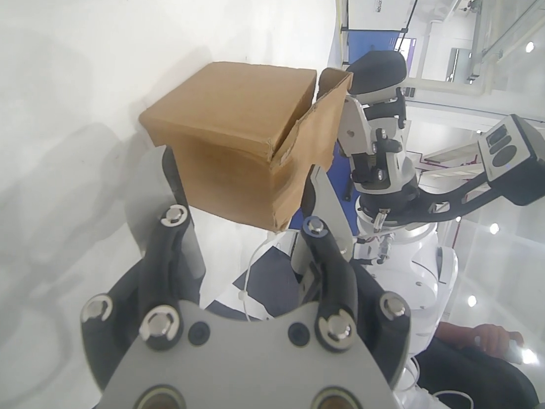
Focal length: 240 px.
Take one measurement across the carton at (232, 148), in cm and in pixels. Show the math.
Actual size ≈ 10.4 cm
Edges: (217, 215), (253, 64)
Apparent size = sqrt((253 - 217)^2 + (215 - 64)^2) = 155 px
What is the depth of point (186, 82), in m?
0.156
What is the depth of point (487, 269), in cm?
475.0
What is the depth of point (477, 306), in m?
4.560
